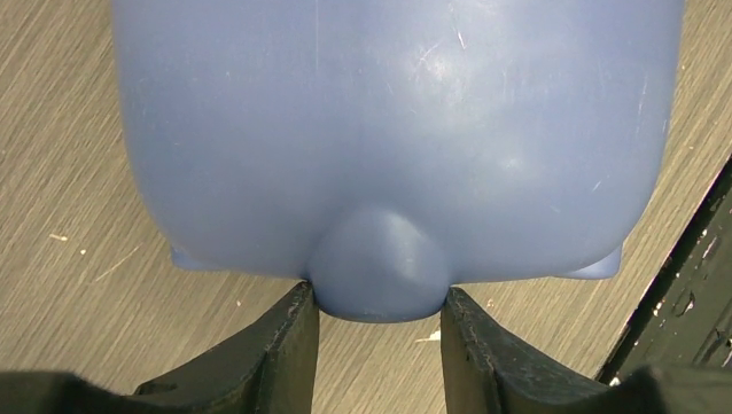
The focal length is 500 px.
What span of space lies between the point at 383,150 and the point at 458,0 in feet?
0.114

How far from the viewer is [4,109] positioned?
1.045 feet

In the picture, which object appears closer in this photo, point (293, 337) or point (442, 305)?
point (293, 337)

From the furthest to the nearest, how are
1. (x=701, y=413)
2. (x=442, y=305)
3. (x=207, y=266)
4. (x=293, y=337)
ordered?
(x=207, y=266)
(x=442, y=305)
(x=293, y=337)
(x=701, y=413)

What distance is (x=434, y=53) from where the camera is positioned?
107 millimetres

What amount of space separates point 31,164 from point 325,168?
0.926ft

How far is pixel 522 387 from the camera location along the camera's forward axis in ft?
0.228

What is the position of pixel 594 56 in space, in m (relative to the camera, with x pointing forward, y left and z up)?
(0.111, -0.052, 0.034)

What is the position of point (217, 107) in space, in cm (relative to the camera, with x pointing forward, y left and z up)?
(12.1, 3.5, 2.4)

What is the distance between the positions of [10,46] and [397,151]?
1.057ft

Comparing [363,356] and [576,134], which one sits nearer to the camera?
[576,134]

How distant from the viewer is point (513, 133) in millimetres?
112

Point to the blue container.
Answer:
(392, 107)

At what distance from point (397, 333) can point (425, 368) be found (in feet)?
0.094

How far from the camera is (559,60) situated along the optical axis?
0.110 meters

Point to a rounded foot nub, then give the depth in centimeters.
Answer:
(380, 273), 11.9 centimeters

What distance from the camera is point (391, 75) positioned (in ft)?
0.355

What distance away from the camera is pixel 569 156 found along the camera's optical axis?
11.5 centimetres

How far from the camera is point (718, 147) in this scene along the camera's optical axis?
1.036ft
